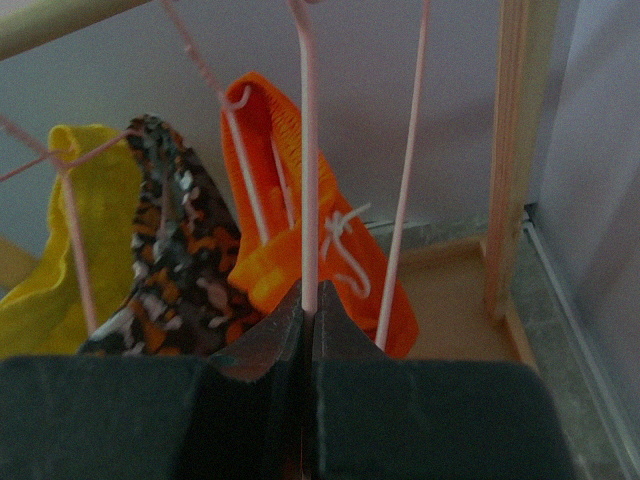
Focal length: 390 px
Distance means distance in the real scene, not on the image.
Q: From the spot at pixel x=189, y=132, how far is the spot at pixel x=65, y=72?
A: 0.165m
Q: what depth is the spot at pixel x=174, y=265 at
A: 0.356m
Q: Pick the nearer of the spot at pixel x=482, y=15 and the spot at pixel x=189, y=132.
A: the spot at pixel x=482, y=15
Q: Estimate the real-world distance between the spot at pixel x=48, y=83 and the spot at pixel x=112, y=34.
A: 0.119m
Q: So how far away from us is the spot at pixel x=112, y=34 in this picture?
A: 0.469m
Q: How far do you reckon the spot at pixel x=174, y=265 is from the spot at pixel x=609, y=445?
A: 0.549m
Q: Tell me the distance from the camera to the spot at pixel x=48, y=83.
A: 0.506m
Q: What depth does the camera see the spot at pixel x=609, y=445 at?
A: 0.477m
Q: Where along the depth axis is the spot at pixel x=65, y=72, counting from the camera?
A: 0.498m
